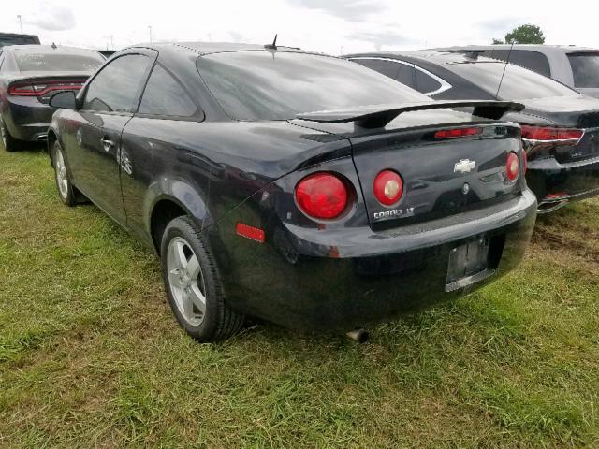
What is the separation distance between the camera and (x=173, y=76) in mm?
2475

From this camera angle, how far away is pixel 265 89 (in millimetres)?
2271

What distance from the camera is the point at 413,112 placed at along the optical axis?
213 centimetres

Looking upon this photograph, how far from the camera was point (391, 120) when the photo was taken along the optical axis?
70.6 inches

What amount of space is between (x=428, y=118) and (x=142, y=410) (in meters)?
1.63

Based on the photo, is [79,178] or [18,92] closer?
[79,178]

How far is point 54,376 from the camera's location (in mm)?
2086

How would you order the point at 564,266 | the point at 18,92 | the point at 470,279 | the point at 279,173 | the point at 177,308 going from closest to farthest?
the point at 279,173
the point at 470,279
the point at 177,308
the point at 564,266
the point at 18,92

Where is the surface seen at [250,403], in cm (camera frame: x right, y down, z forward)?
(-20, 72, 196)

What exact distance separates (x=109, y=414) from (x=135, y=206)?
1.17 metres

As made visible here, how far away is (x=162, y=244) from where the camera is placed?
2426 millimetres

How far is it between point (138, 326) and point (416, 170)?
1.58 meters

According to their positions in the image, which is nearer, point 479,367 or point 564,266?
point 479,367

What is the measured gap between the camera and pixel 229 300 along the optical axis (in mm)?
2061

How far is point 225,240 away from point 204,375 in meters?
0.61

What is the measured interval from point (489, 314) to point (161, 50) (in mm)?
2281

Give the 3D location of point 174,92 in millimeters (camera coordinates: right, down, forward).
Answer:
(-627, -665, 2465)

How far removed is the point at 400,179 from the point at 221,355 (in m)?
1.13

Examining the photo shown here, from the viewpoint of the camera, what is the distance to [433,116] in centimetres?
208

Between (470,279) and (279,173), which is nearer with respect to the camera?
(279,173)

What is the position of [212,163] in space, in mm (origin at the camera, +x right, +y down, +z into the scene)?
(-351, -249, 1991)

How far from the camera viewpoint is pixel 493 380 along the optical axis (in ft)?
7.01

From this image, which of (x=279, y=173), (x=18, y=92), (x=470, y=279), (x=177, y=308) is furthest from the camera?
(x=18, y=92)
